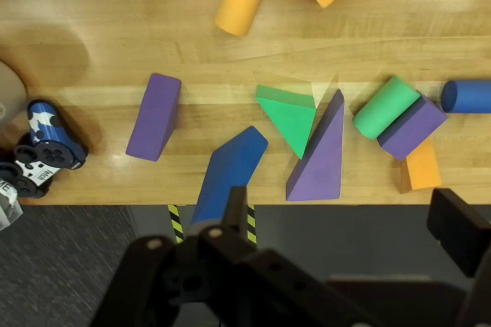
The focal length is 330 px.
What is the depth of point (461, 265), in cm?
13.3
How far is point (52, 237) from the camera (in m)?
2.056
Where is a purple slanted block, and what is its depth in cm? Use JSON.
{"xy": [157, 112], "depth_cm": 39.7}
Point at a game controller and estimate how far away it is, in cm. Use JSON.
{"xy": [48, 151], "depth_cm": 41.7}
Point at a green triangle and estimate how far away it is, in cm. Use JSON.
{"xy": [290, 116], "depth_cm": 39.5}
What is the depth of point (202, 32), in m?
0.378
